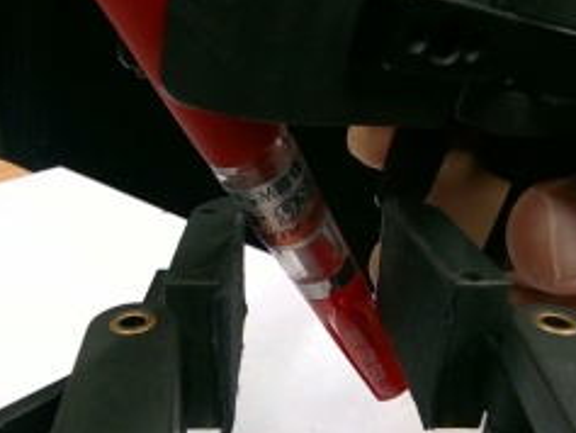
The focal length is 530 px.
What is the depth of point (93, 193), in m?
0.484
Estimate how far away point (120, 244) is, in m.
0.412
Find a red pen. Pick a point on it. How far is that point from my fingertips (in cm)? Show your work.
Where the fingertips would meet: at (297, 243), depth ≈ 10.8 cm
Red pen: at (251, 154), depth ≈ 7.5 cm
Forward = object depth - fingertip depth = 7.5 - 10.8 = -3.3 cm
Right of the fingertips ≈ -0.8 cm
Down from the fingertips ≈ -1.1 cm
Distance = √(forward² + right² + down²) = √((-3.3)² + (-0.8)² + (-1.1)²) = 3.6 cm
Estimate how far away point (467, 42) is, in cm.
6.2
